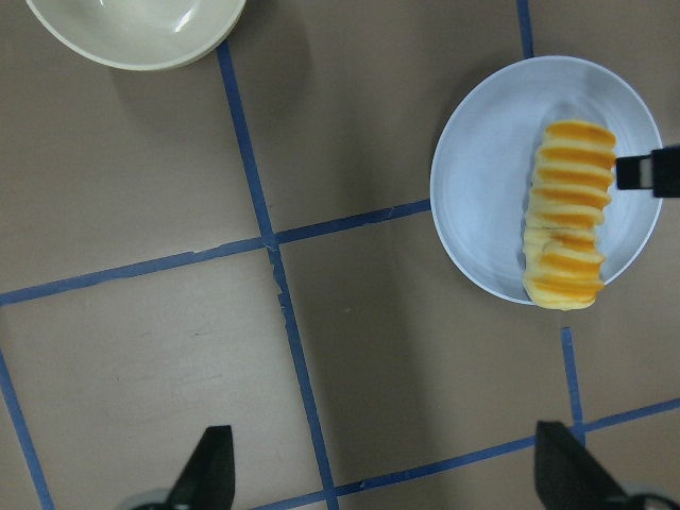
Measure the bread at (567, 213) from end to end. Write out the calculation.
Actual span ≈ 14.9 cm
Opposite edges: (558, 308), (577, 121)
Apparent span = √((577 − 558)² + (308 − 121)²) = 188 px
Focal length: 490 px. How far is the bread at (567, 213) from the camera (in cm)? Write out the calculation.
Distance from the camera = focal length × actual span / apparent span = 490 × 14.9 / 188 = 38.8 cm
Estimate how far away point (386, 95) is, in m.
0.405
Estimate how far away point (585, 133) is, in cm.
38.7
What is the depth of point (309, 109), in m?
0.400
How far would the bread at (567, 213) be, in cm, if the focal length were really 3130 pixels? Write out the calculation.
Distance from the camera = focal length × actual span / apparent span = 3130 × 14.9 / 188 = 248.1 cm
